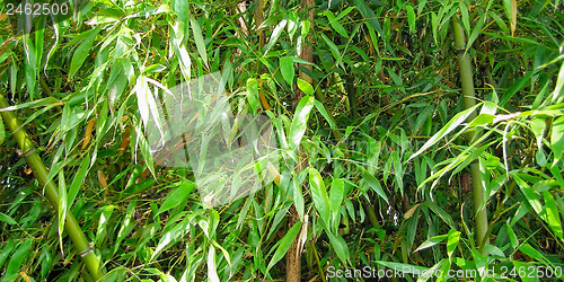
Along the viewing direction, how far away is the spot at pixel 172,126? Answer in metres. Answer in a sentence.
Answer:
The camera's distance to the spot at pixel 172,126 comes out to 1.42 metres.
Give an estimate of the distance between the green bamboo leaf at 62,205 and the bamboo leaf at 446,130. Answer in metres. Use a full sentence.
Answer:
From the green bamboo leaf at 62,205 to the bamboo leaf at 446,130 it is 0.72 metres.
Compare the depth of the green bamboo leaf at 62,205 and the bamboo leaf at 446,130; which is closer to the camera? Use a full sentence.
Answer:
For the green bamboo leaf at 62,205 versus the bamboo leaf at 446,130, closer to the camera is the bamboo leaf.
Is the spot at pixel 177,8 farther from the camera than the yellow-green bamboo cane at 470,134?
Answer:
No
Estimate how far from the lens the spot at pixel 211,191 is. Answer in metres. Use a full sentence.
Answer:
Along the camera's viewing axis, the spot at pixel 211,191 is 1.37 metres out.
What's the distance to the spot at pixel 543,53 from the camera position? Answer in metres. Use a full sentence.
Answer:
The z-distance from the camera to the spot at pixel 543,53 is 1.27 metres.
distance the yellow-green bamboo cane at 470,134 and the spot at pixel 177,8
Answer in metres. Use a full sentence.
Answer:
The distance separating the yellow-green bamboo cane at 470,134 and the spot at pixel 177,8 is roughly 0.63 metres.
